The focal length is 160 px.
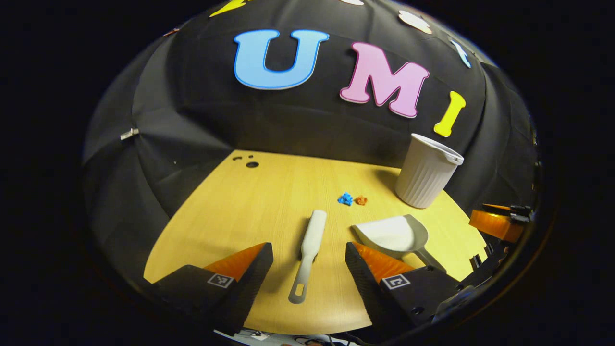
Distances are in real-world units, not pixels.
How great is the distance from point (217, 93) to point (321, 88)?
40.3cm

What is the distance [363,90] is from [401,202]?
495mm

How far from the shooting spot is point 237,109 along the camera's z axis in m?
0.506

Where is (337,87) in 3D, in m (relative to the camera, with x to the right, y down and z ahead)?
(0.108, -0.364, 0.464)

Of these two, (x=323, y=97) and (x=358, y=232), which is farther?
(x=323, y=97)

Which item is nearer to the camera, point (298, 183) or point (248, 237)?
point (248, 237)

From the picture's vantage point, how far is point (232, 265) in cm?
9.5

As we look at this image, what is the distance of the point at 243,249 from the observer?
267mm

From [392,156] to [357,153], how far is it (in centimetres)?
19.1

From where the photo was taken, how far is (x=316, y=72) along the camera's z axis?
425mm

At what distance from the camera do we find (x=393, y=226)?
358 millimetres

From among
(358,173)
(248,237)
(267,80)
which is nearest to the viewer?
(248,237)

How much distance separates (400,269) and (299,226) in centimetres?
29.0

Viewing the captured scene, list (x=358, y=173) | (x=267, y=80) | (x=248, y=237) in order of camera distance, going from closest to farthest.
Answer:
(x=248, y=237)
(x=267, y=80)
(x=358, y=173)

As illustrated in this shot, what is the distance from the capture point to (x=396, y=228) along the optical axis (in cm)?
35.2

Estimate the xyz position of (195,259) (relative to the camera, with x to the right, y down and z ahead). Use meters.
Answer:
(-0.229, 0.196, 0.207)

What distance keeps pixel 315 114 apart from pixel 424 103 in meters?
0.502

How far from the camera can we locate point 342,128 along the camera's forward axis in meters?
0.575

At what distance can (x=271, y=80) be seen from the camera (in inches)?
17.22

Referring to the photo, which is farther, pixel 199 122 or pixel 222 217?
pixel 199 122

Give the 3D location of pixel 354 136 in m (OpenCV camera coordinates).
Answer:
(0.196, -0.187, 0.598)

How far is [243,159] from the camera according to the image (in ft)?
1.958

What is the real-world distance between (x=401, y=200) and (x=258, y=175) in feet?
1.752
